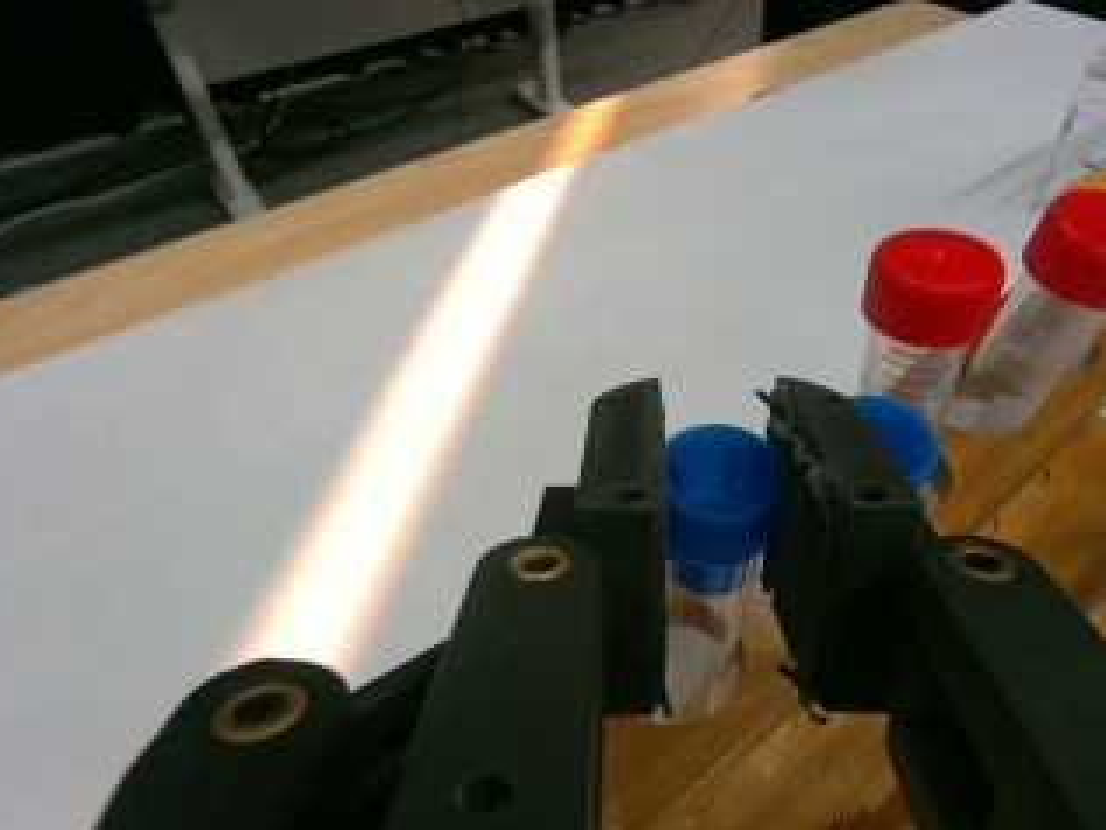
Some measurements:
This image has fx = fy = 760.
The red cap at pixel x=936, y=278 width? A rough figure will do. Write numbers in words.
=> Two centimetres
the red cap at pixel x=936, y=278 or the blue cap at pixel x=719, y=457 nearer to camera
=> The blue cap
